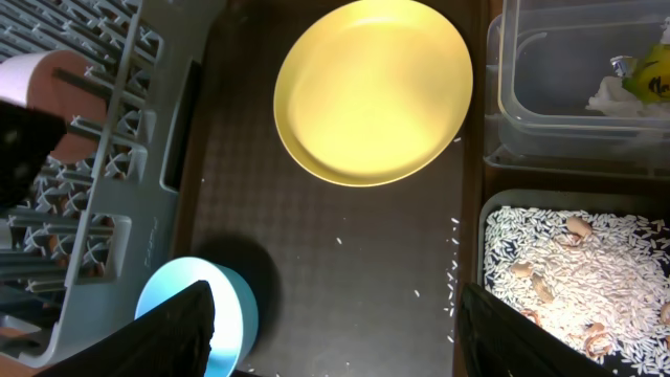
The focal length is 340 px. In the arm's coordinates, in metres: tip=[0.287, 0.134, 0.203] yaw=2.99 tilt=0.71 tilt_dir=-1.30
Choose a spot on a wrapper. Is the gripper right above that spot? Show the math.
Wrapper: pixel (653, 72)
Spot straight below the gripper: (414, 276)
Error right in the image ≈ 0.161 m
Error up in the image ≈ 0.132 m
Image right, in the arm's axes = (cos(yaw), sin(yaw)) = (cos(2.99), sin(2.99)) = (-0.989, 0.151)
Image up, in the arm's axes = (-sin(yaw), cos(yaw)) = (-0.151, -0.989)
Move = error right * image right + error up * image up = 0.161 * (-0.989, 0.151) + 0.132 * (-0.151, -0.989) = (-0.179, -0.106) m
Target = tip + move = (0.287, 0.134) + (-0.179, -0.106) = (0.108, 0.028) m
Distance to move = sqrt((-0.179)^2 + (-0.106)^2) = 0.208 m
Lined up (within 0.02 m)? 0.208 >= 0.02, so no
